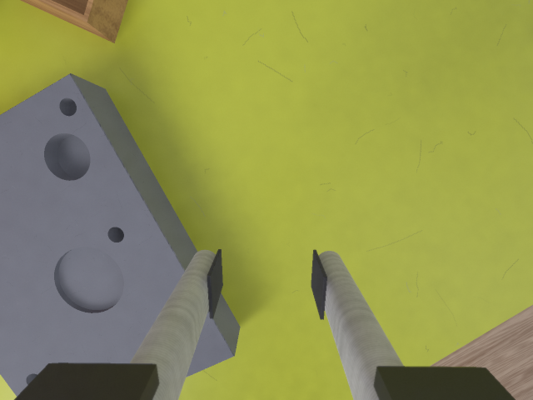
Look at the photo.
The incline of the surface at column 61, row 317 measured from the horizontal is 0 degrees.
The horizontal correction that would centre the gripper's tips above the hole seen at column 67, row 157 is 12.9 cm.
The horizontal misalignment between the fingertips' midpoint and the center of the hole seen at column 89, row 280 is 12.1 cm.
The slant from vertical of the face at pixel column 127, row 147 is 0 degrees.
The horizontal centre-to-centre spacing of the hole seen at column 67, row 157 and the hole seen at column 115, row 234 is 5.4 cm.
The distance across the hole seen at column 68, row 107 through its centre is 1.0 cm.
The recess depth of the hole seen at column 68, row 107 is 0.7 cm.
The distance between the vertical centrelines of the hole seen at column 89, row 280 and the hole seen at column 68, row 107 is 10.7 cm.
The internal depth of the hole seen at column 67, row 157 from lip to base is 0.9 cm.
